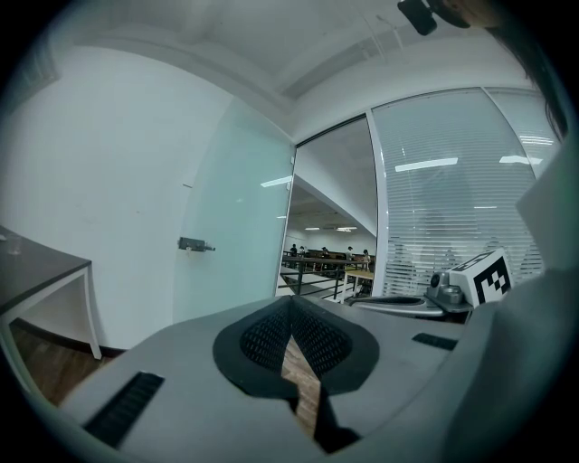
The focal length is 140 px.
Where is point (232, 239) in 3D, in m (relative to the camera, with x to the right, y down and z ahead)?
(-0.506, 0.066, 1.099)

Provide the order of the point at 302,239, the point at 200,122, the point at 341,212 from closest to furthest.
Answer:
the point at 200,122, the point at 341,212, the point at 302,239

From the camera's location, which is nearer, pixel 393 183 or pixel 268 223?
pixel 393 183

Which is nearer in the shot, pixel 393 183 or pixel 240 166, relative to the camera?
pixel 393 183

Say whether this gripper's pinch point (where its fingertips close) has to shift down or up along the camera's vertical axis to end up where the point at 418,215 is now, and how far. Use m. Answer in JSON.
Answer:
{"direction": "up", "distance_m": 0.153}

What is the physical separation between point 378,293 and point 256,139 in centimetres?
171.5

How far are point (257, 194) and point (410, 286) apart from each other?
1.409 m

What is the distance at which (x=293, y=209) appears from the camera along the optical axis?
545.7 centimetres

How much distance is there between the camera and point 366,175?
4.028m

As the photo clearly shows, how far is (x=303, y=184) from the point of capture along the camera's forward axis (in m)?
2.399

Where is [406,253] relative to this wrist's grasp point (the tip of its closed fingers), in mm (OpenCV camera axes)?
(703, 85, 590)

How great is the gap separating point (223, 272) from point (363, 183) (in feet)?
15.257

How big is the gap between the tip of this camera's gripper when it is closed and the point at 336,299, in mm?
3841

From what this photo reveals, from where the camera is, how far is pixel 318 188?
253.4cm

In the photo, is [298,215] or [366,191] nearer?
[366,191]

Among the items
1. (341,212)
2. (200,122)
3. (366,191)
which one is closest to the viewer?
(200,122)

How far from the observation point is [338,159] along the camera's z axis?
117.46 inches

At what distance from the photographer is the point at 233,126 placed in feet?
3.488

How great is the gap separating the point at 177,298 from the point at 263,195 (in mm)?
1155

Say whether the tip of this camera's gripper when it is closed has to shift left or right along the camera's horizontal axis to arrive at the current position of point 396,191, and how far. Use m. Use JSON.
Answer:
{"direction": "right", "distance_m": 0.716}

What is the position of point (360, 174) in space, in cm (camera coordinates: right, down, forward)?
(211.5, -175.0, 380.8)

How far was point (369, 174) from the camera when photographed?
4.042 meters

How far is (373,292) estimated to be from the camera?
773 mm

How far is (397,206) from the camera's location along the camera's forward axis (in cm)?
78.0

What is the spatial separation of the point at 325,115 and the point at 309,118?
0.956 feet

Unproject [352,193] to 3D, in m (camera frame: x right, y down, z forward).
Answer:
(1.763, -1.125, 3.743)

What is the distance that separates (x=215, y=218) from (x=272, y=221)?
583mm
